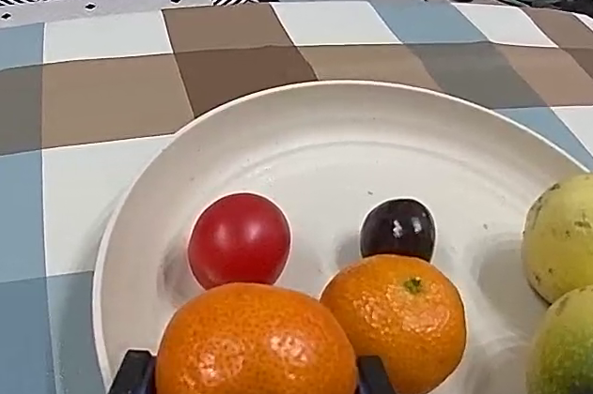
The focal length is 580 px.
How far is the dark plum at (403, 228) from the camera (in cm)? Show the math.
Real size ~ 2.4 cm
Edges: (362, 226), (435, 231)
Apparent size = sqrt((435 - 362)**2 + (231 - 226)**2) = 73 px
Distance = focal length * real size / apparent size = 580 * 2.4 / 73 = 19.1 cm
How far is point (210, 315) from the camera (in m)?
0.107
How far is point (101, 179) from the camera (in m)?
0.218
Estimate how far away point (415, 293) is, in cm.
14.5
